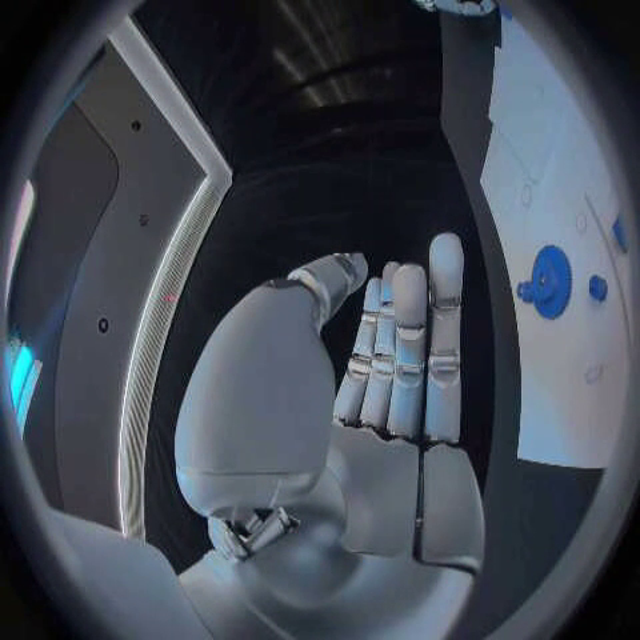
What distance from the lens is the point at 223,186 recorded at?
1460mm

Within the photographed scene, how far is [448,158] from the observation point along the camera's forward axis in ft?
2.093

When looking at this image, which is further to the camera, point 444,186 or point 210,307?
point 210,307

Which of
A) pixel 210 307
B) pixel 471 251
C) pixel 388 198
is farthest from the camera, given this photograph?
pixel 210 307

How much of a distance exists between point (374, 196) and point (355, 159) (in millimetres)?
289

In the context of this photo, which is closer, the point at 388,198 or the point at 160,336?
the point at 388,198

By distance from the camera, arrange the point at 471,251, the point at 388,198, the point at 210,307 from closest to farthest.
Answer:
the point at 471,251, the point at 388,198, the point at 210,307

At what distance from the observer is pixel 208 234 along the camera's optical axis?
1345 mm

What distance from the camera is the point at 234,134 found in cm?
115.2

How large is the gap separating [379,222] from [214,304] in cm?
103.6

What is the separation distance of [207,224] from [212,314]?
0.876m

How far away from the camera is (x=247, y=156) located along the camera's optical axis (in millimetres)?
1315

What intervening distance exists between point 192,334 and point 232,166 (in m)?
1.384

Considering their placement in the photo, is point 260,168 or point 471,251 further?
point 260,168

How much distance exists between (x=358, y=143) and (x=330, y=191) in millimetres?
353

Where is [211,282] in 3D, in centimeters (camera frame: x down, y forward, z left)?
(-22.2, 112.7, 78.4)

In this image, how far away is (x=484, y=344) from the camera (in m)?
0.444

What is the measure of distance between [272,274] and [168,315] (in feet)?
3.959

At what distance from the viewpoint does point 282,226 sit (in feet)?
3.122

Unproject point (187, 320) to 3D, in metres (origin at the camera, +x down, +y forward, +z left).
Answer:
(-0.004, 1.167, 1.039)

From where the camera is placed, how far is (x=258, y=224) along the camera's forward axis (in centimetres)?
105.2

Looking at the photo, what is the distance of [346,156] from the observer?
2.937 ft

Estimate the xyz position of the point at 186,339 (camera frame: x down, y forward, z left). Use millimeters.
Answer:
(107, 1121, 1015)
